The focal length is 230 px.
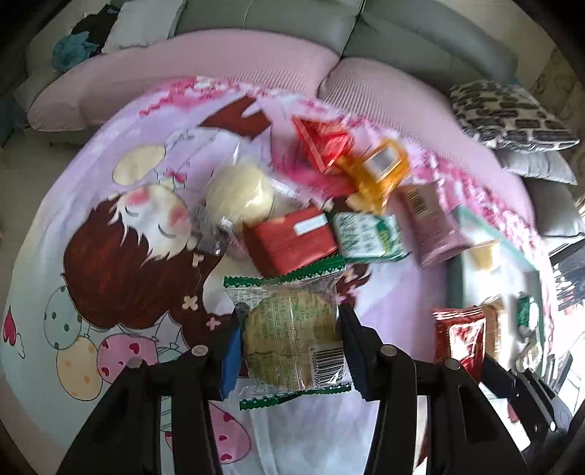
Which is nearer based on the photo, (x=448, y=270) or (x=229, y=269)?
(x=229, y=269)

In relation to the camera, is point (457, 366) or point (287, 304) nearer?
point (457, 366)

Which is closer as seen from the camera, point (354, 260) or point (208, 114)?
point (354, 260)

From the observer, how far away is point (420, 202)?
0.692 feet

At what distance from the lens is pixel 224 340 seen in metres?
0.09

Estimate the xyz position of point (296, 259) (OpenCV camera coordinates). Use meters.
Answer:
(0.003, 0.006, 0.153)

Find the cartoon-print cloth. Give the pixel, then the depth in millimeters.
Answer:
(110, 255), 152 millimeters

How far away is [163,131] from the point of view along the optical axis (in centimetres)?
21.4

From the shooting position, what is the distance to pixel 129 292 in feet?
0.48

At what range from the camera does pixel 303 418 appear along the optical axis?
0.14 metres

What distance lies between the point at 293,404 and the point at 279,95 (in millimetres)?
396

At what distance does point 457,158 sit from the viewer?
0.34 metres

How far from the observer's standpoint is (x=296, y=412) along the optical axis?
13.9 cm

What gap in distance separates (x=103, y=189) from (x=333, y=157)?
0.24 meters

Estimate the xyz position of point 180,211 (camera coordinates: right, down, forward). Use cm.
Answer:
(-10.1, -3.6, 18.5)

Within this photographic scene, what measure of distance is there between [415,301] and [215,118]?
1.026 feet

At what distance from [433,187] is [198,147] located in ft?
0.86

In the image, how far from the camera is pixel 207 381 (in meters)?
0.07
